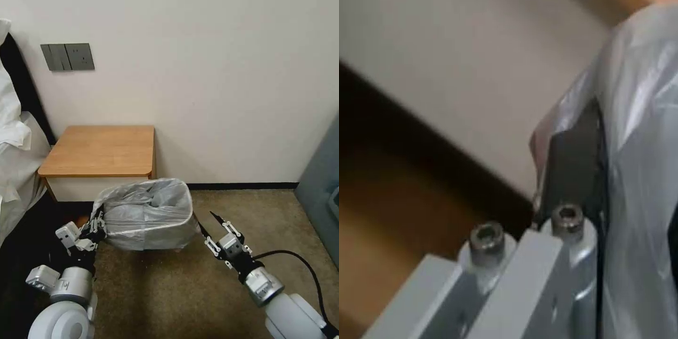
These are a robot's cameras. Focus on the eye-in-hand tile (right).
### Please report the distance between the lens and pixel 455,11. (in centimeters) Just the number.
28.5

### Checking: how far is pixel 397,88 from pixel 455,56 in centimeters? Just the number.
5.2

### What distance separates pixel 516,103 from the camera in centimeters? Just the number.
30.2

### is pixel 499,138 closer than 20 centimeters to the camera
no

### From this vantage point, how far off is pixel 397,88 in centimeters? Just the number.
32.2

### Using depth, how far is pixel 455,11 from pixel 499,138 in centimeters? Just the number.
7.8

